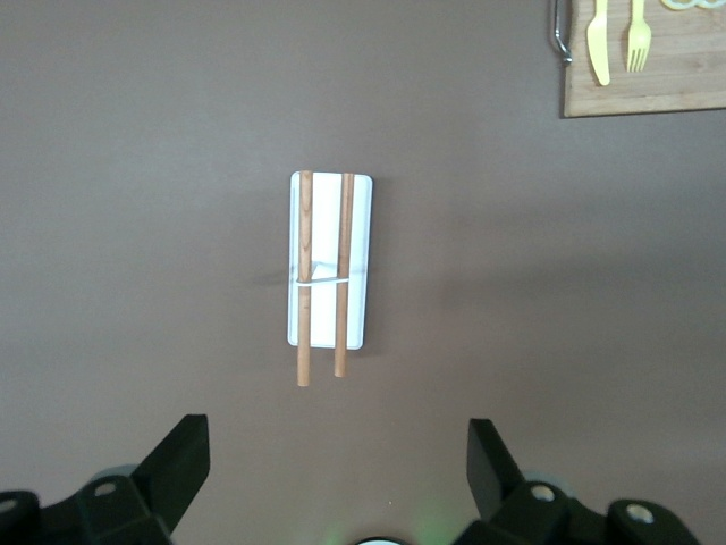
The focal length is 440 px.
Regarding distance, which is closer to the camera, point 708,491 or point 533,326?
point 533,326

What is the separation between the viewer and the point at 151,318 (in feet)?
2.047

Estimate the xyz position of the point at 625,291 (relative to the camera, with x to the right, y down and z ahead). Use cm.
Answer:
(36.2, 1.9, 61.0)

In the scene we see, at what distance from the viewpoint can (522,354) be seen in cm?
63.1

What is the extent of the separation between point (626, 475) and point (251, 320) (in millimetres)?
616

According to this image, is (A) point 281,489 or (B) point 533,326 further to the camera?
(A) point 281,489

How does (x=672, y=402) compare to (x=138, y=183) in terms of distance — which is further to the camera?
(x=672, y=402)

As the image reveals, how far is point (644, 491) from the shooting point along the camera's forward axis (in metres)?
0.676

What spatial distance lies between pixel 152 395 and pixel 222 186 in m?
0.329

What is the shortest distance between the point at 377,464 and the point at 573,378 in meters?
0.320

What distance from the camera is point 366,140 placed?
0.571 meters

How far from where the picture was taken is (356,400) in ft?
2.129

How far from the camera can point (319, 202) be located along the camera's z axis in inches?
22.97

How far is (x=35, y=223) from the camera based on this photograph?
1.955 ft

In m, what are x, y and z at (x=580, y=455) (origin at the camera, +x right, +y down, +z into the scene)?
(0.325, 0.272, 0.664)

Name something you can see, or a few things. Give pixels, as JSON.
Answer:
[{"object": "tray", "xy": [357, 227]}]

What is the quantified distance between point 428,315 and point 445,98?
0.288 meters

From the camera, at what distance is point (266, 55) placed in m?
0.550
